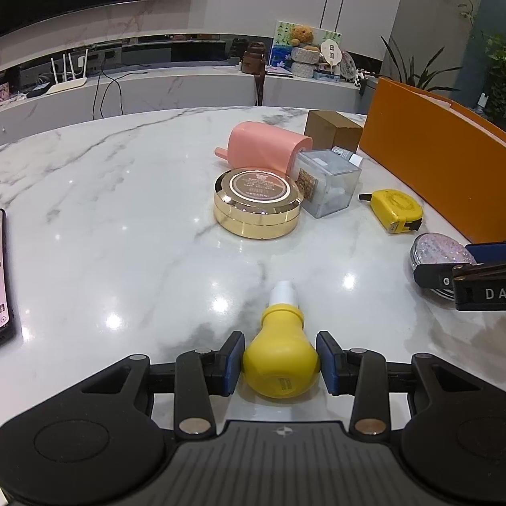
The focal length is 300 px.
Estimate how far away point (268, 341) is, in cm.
12.9
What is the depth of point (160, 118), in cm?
39.6
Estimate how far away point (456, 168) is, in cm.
28.4
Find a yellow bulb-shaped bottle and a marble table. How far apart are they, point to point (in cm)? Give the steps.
Yellow bulb-shaped bottle: pixel (281, 357), depth ≈ 12.3 cm
Marble table: pixel (122, 225), depth ≈ 22.1 cm
Difference in the image plane ≈ 15.1 cm
Depth difference = 22.1 − 12.3 = 9.8 cm
Distance = √(difference in the image plane² + depth difference²) = √(15.1² + 9.8²) = 18.0 cm
